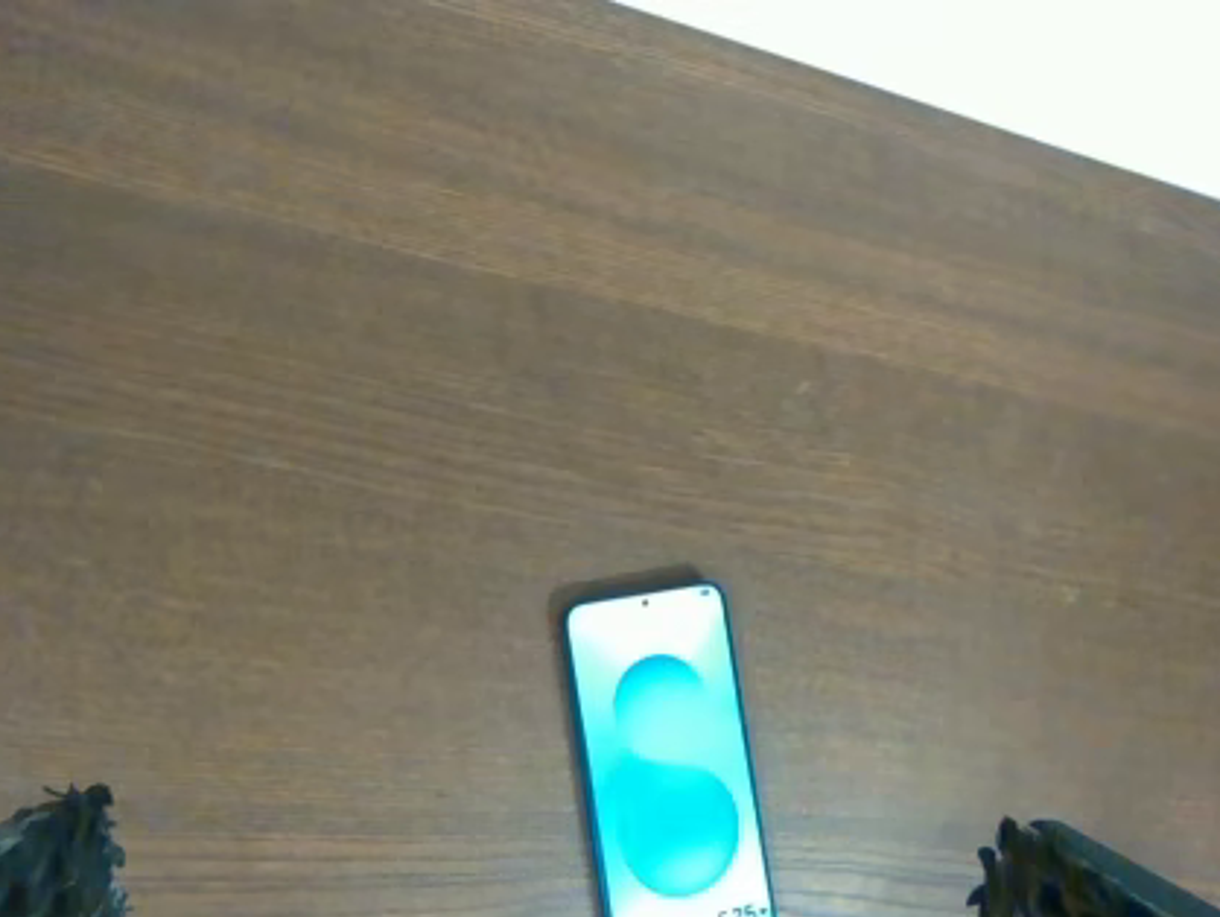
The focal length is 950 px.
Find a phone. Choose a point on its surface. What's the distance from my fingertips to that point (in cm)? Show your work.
Where the fingertips would meet: pixel (562, 863), depth ≈ 9.5 cm
Phone: pixel (675, 827), depth ≈ 40.3 cm
Forward = object depth − fingertip depth = 40.3 − 9.5 = 30.8 cm
Right of the fingertips ≈ 4.5 cm
Down from the fingertips ≈ 9.4 cm
Straight-line distance = √(forward² + right² + down²) = √(30.8² + 4.5² + 9.4²) = 32.5 cm
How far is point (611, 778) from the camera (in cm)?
39.7
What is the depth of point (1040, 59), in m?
0.46
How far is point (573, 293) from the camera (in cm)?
42.7
